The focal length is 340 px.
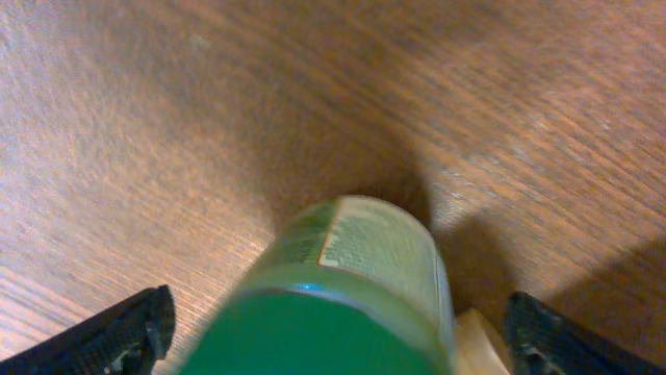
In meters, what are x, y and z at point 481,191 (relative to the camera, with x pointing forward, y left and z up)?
(0.134, -0.060, -0.002)

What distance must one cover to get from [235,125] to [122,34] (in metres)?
0.051

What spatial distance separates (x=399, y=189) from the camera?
5.33 inches

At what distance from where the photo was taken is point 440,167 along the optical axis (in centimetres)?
13.2

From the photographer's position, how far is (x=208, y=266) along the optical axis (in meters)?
0.150

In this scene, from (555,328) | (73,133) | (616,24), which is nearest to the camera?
(555,328)

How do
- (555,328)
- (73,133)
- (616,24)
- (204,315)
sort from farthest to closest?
1. (204,315)
2. (73,133)
3. (616,24)
4. (555,328)

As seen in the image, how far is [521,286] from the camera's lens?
0.146m

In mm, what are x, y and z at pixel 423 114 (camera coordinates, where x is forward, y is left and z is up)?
(126, -35, 27)

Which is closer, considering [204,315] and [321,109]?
[321,109]

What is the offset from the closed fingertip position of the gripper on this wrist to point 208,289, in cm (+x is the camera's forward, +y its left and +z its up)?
(5.9, 5.5, -1.2)

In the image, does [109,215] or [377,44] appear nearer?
[377,44]

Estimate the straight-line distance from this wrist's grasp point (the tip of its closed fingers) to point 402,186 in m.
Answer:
0.060

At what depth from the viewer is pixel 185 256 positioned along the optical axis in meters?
0.149

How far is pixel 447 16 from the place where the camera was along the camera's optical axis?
11.5cm

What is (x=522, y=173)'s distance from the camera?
131 millimetres

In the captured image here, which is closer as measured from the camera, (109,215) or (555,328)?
(555,328)

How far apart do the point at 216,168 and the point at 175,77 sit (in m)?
0.037

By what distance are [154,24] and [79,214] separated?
8.7cm

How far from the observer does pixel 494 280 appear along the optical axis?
146mm

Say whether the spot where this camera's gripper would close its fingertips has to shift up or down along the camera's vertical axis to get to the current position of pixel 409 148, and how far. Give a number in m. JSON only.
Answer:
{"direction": "up", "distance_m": 0.049}

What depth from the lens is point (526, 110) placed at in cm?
12.4

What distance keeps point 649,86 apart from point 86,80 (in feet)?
0.680

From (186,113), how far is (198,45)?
25 millimetres

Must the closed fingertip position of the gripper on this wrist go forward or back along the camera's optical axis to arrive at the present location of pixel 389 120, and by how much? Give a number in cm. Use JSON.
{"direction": "forward", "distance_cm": 3.2}

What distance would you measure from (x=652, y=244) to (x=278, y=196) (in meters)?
0.155

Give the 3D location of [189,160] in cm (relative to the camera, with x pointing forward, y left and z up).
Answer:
(13.5, 5.6, 1.0)
